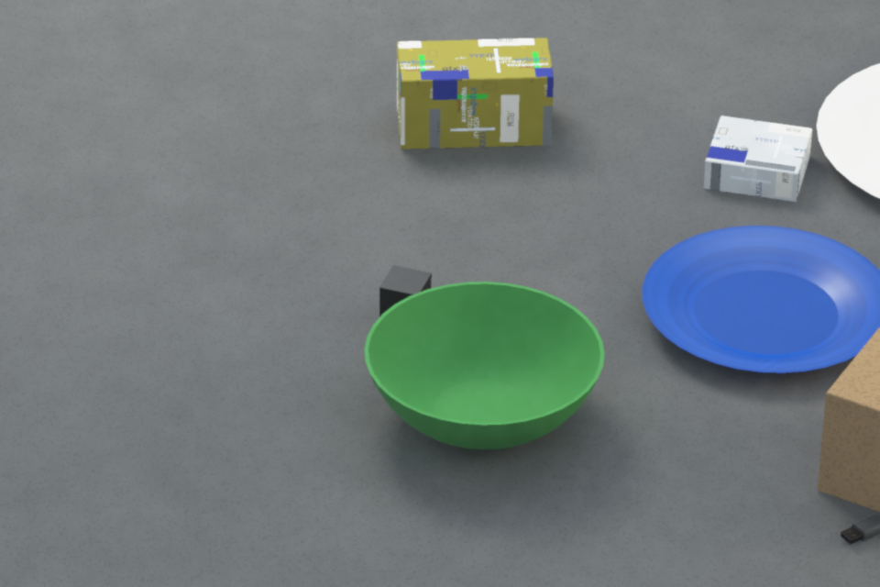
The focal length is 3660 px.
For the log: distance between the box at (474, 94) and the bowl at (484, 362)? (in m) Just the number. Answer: 0.32
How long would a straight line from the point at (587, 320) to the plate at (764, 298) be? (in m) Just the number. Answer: 0.19
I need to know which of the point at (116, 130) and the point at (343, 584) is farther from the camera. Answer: point at (116, 130)
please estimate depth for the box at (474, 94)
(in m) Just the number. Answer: 3.11
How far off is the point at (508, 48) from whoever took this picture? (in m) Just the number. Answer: 3.14
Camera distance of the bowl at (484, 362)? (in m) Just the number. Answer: 2.88
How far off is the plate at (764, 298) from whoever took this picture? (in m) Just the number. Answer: 2.96
